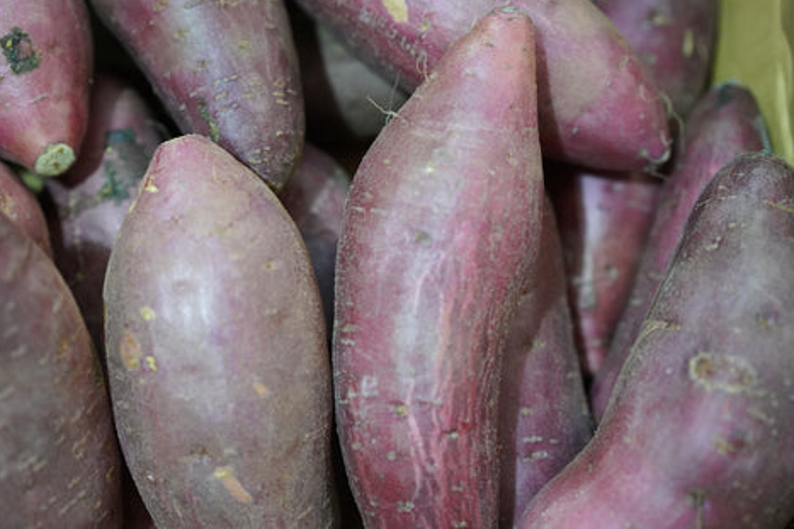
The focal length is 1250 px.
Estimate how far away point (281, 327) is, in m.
0.35
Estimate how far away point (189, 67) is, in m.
0.41
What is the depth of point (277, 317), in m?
0.35
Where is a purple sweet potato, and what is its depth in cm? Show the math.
Position in the image: (220, 349)
Edges: (186, 135), (247, 526)
Size in pixels = √((247 − 186)² + (526 − 135)²) = 396 px
Actual size ≈ 11.2 cm
Depth = focal length × actual size ÷ size in pixels = 1250 × 11.2 ÷ 396 = 35.4 cm
